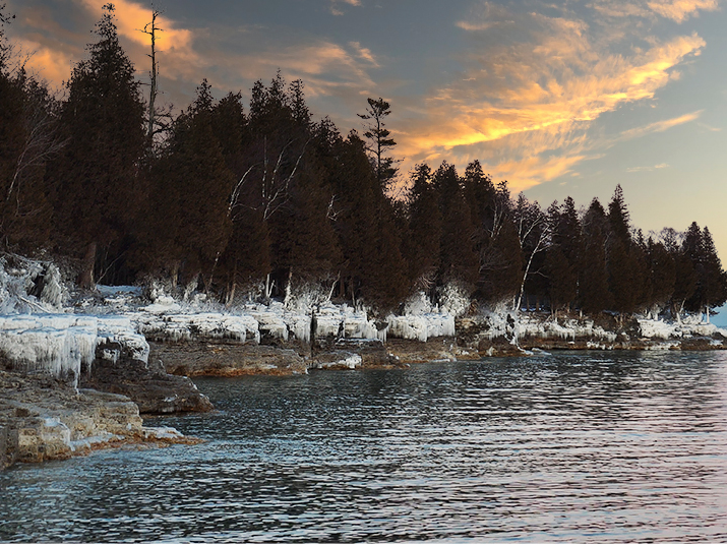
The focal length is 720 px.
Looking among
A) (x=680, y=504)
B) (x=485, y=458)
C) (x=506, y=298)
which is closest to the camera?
(x=680, y=504)

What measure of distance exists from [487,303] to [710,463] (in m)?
60.1

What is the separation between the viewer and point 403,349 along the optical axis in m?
59.0

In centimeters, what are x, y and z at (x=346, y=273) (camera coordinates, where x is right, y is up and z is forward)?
(-143, -4, 5974)

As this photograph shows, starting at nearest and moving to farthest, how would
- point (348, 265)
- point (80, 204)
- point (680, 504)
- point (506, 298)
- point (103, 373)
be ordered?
point (680, 504) < point (103, 373) < point (80, 204) < point (348, 265) < point (506, 298)

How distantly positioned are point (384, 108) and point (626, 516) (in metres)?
66.8

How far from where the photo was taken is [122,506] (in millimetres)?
12428

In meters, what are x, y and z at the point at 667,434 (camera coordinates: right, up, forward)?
(9.27, -4.94, 21.77)

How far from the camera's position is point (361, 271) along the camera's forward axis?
59.2 meters

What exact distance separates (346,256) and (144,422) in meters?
39.5

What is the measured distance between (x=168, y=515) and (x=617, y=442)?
13.3 metres

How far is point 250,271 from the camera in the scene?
48345 mm

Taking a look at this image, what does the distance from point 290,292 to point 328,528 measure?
42404 millimetres

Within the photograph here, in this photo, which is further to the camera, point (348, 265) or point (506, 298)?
point (506, 298)

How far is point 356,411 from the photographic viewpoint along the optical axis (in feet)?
88.0

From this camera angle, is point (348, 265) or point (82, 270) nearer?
point (82, 270)

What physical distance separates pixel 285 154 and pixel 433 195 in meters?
17.6

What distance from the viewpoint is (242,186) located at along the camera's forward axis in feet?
175

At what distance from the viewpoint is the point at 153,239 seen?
42927 mm

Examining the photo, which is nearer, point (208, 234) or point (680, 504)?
point (680, 504)

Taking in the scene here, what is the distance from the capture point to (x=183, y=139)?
45.7 m

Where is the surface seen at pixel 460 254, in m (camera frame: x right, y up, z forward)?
(9.78, 1.81, 72.79)

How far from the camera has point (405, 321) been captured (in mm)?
59280
